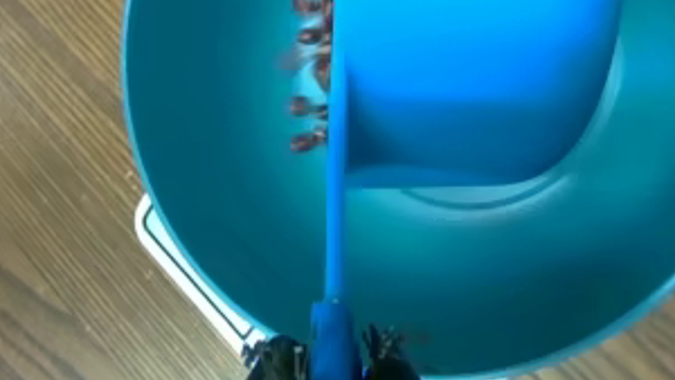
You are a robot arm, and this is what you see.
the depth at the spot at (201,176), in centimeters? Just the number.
21.7
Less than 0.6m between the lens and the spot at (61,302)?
Yes
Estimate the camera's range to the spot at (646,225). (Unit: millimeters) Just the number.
186
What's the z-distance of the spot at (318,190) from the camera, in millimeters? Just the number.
246
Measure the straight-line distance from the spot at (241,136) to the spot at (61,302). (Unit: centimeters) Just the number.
16.4
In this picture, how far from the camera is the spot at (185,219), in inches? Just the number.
8.0
